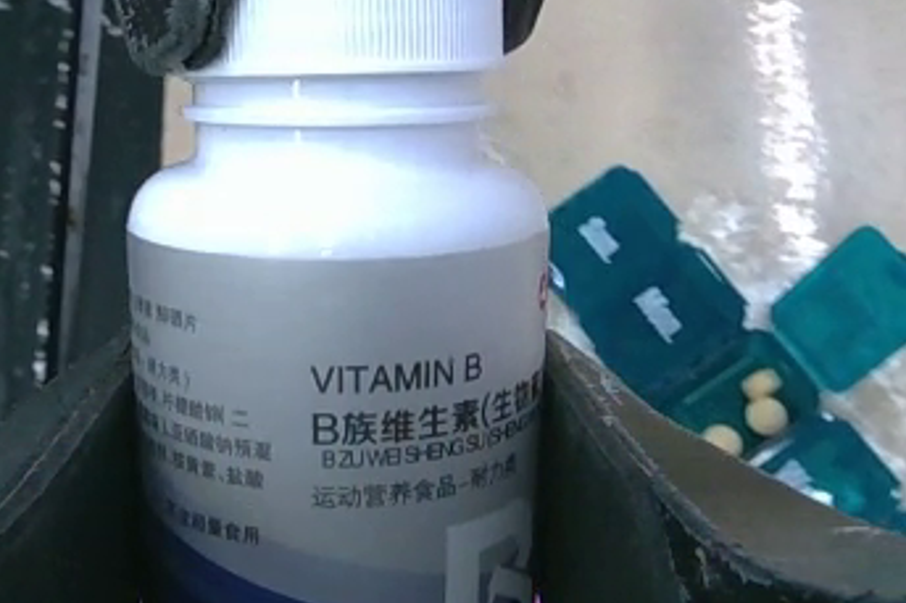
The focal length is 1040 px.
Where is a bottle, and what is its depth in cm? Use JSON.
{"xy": [341, 269], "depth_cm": 10.2}
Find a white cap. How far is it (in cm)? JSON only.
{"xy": [341, 14], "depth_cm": 10.4}
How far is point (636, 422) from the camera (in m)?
0.107
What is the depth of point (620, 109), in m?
0.326
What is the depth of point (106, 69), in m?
0.393
